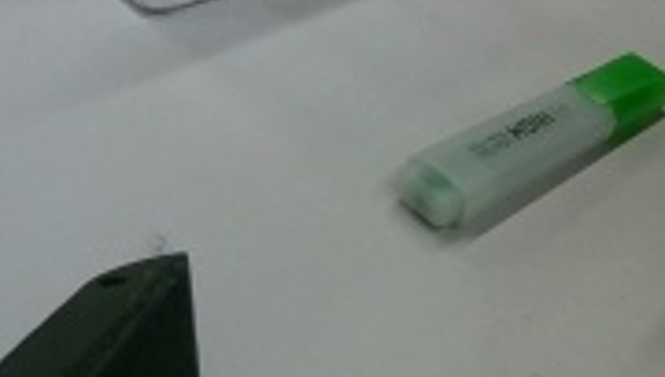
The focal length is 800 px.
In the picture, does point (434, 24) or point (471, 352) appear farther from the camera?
point (434, 24)

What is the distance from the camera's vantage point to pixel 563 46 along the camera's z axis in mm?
312

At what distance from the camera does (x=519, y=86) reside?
28.6cm

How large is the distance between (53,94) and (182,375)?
0.183 m

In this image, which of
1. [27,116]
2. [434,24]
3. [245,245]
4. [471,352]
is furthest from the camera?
[434,24]

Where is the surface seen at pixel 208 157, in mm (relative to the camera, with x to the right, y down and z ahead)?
(-35, -9, 240)

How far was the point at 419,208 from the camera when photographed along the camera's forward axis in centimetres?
22.5

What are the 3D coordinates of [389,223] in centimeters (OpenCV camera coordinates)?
(1.7, 1.0, 22.7)

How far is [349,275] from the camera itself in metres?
0.210

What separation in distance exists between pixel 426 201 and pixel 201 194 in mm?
62

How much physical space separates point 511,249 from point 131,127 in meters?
0.117

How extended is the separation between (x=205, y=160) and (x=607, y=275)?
120 millimetres

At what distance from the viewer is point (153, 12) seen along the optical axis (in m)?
0.294

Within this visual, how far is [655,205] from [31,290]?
7.10 inches

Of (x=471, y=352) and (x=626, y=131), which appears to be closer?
(x=471, y=352)

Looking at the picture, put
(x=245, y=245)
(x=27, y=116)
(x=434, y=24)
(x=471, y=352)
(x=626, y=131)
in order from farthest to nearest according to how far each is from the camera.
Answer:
1. (x=434, y=24)
2. (x=626, y=131)
3. (x=27, y=116)
4. (x=245, y=245)
5. (x=471, y=352)

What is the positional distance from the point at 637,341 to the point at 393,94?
11.8cm

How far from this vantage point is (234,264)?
0.209 metres

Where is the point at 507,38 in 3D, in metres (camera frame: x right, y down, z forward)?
(0.069, -0.058, 0.310)

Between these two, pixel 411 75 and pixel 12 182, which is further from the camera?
pixel 411 75

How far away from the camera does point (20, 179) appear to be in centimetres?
22.6

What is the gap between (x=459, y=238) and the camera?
226 millimetres

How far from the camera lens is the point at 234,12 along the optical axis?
0.988 feet
